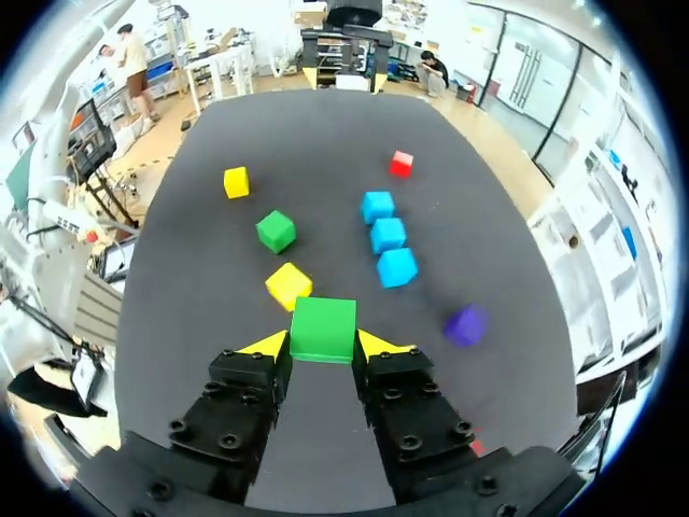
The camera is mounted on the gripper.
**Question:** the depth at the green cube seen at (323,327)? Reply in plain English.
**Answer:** 100 millimeters or so.

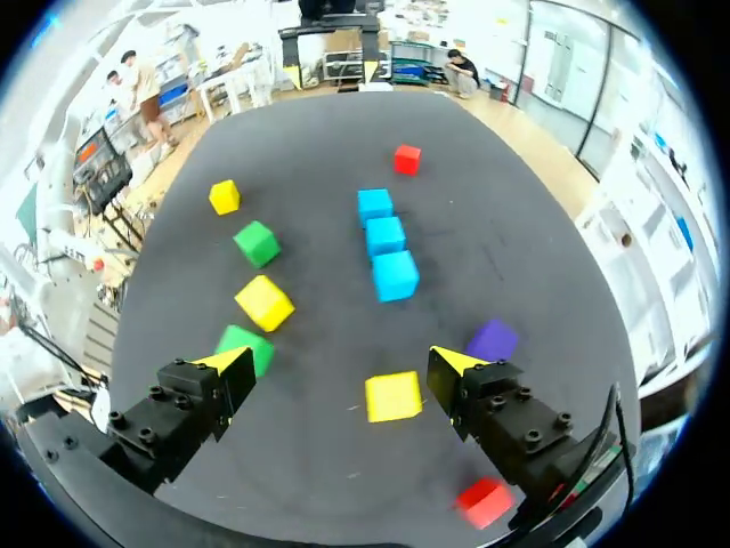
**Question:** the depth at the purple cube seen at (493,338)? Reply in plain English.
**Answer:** 153 millimeters or so.

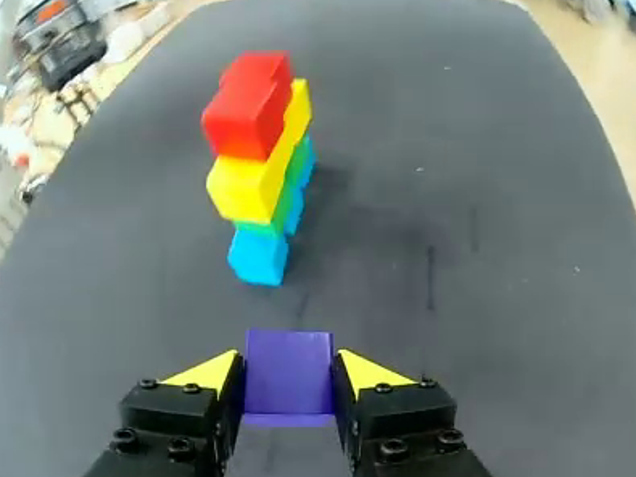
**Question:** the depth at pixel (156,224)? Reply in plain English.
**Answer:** 276 millimeters or so.

